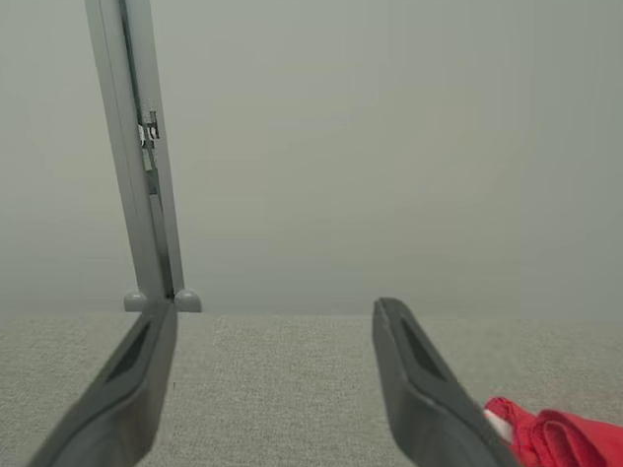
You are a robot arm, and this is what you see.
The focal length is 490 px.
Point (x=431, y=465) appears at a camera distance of 74 mm.
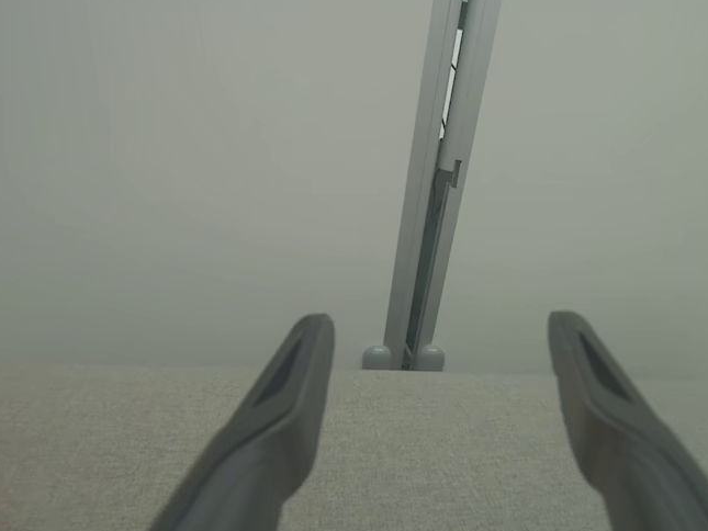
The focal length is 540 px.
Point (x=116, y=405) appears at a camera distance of 373 mm.
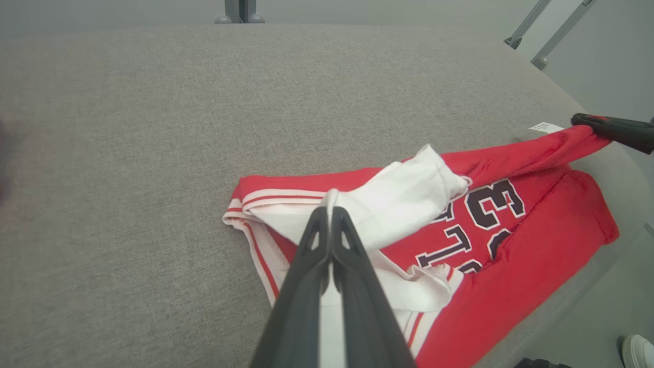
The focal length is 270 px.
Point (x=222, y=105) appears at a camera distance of 253 mm.
